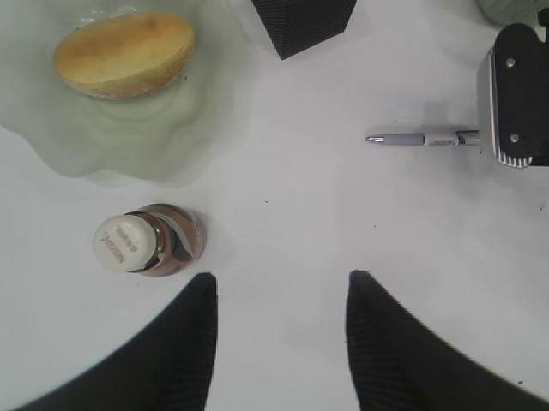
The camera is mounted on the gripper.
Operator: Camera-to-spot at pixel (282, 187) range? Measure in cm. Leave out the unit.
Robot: 40.6
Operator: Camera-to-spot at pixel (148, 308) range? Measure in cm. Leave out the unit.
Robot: 39.2
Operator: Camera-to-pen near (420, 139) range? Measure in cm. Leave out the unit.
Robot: 40.9
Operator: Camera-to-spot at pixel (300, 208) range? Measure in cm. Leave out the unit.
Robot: 40.5
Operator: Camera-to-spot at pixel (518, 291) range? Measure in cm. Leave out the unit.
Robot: 40.7
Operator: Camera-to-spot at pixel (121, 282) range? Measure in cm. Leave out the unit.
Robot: 39.3
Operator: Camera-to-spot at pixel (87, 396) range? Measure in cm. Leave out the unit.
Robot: 6.5
